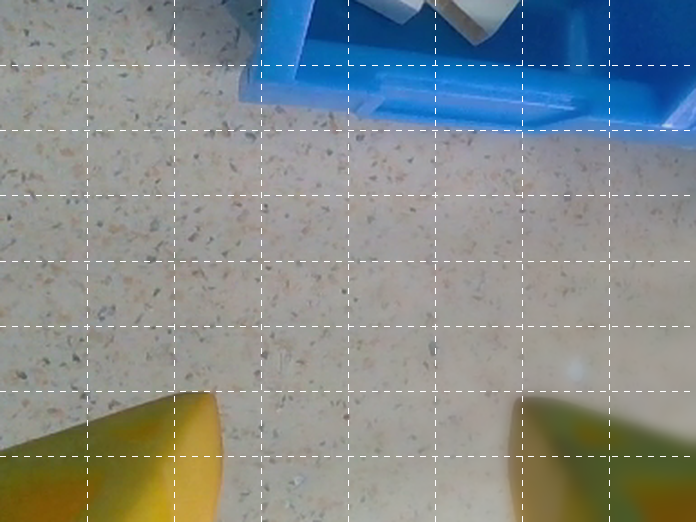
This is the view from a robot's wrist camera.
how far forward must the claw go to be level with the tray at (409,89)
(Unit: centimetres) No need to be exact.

14cm

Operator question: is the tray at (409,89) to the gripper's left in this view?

No

